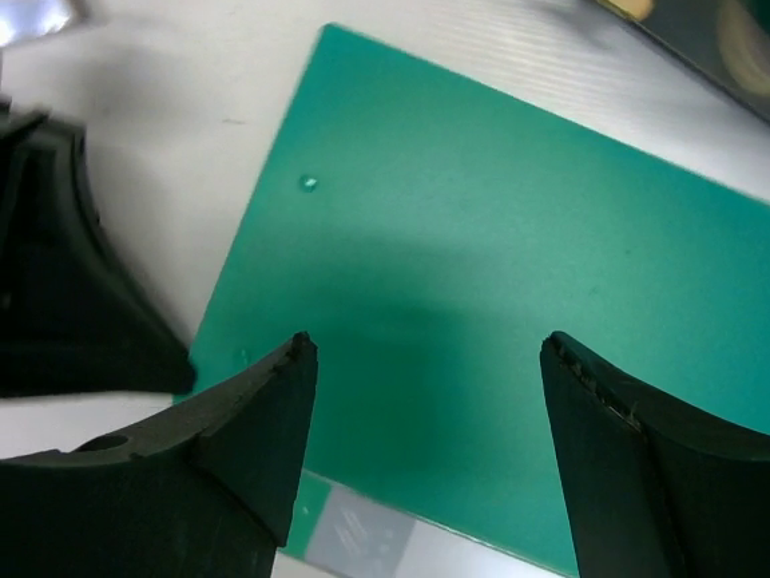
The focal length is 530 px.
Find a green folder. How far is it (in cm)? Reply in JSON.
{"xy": [435, 224], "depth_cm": 24.7}
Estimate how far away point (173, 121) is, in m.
0.252
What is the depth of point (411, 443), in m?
0.245
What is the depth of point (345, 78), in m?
0.248
